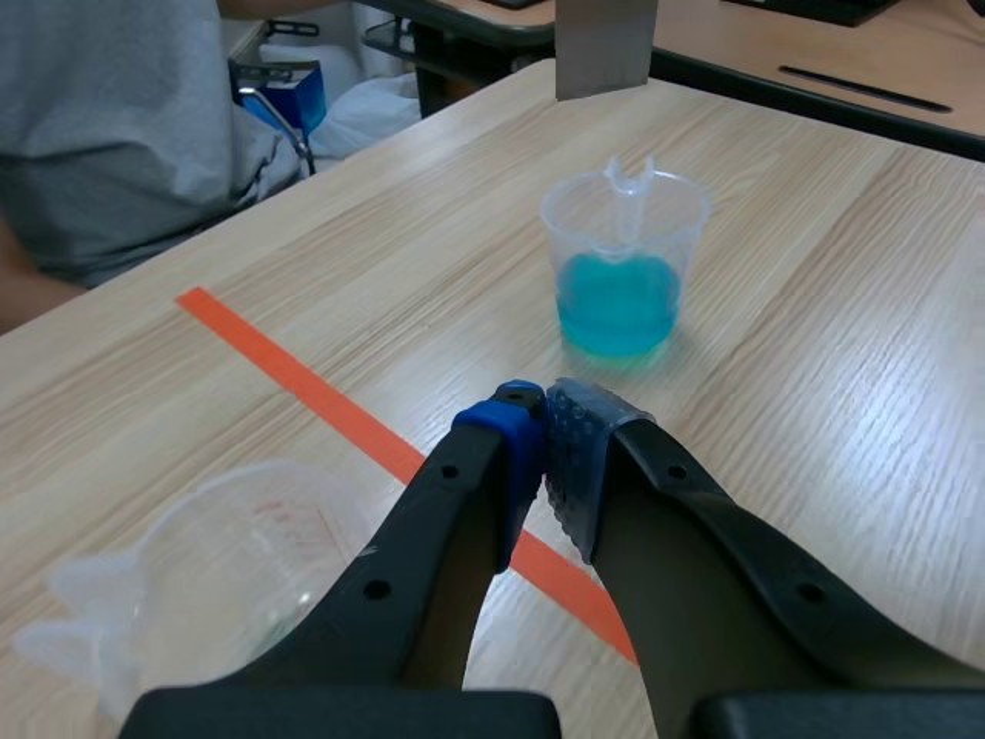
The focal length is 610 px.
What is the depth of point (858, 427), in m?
0.336
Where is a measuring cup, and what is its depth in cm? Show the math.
Position in the image: (624, 231)
Endpoints: (583, 347), (636, 177)
Size in the image = √((636 − 583)² + (347 − 177)²) = 178 px
Physical size ≈ 11.4 cm
Distance from the camera = focal length × physical size / size in the image = 610 × 11.4 / 178 = 39.1 cm
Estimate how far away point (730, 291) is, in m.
0.419
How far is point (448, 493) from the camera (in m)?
0.085
